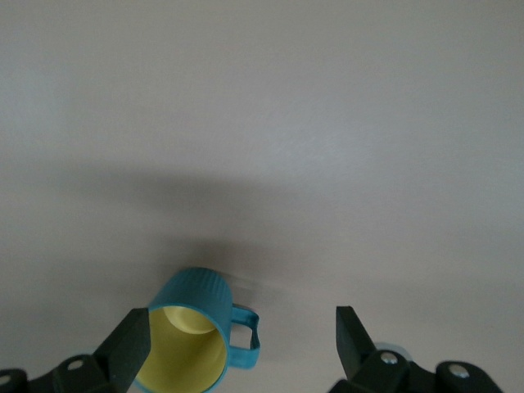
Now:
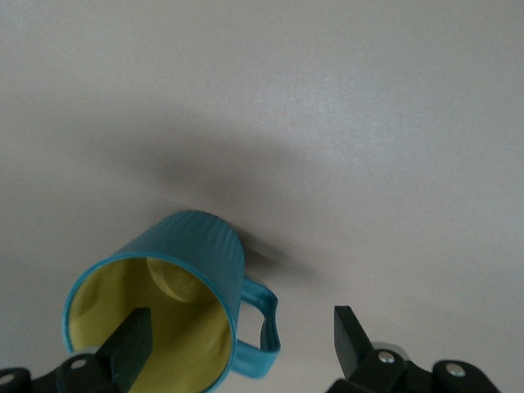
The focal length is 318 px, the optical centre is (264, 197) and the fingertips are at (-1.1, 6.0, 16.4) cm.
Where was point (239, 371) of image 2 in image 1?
[234, 365]
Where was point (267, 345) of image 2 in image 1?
[253, 345]
